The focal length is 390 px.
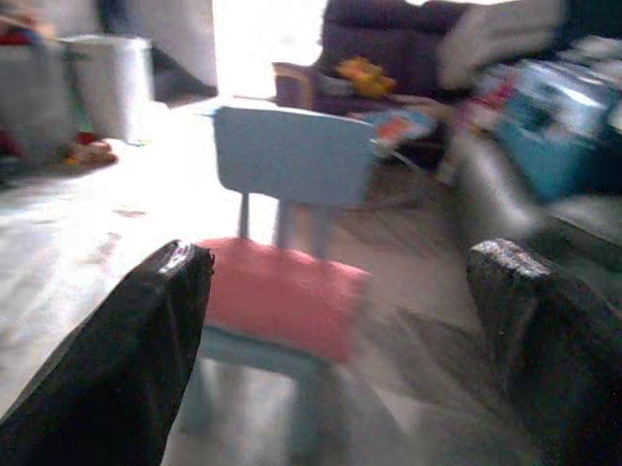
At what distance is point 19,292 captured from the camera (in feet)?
3.55

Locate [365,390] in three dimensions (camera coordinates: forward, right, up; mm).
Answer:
(899, 120, -367)

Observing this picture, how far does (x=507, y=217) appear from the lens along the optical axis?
0.88 m

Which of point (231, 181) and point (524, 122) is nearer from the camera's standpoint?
point (231, 181)

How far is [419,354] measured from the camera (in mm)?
992

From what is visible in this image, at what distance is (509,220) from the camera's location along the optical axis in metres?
0.86

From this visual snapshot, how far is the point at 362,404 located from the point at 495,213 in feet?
1.75

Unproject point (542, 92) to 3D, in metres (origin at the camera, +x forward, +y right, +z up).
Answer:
(0.957, 0.553, 0.327)

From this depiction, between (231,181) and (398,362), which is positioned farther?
(398,362)

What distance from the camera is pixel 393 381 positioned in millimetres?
924

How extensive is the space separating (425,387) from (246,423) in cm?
40.8

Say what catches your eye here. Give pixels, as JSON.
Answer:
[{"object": "purple armchair", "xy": [379, 39]}, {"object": "pillow", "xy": [283, 296]}]

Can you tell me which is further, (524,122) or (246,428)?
(524,122)

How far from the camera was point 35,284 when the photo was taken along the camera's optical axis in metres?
1.11

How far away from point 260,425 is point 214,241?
395 millimetres

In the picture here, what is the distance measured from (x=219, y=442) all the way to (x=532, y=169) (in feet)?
2.99

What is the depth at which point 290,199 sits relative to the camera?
784 mm

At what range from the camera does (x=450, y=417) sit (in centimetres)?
85.6
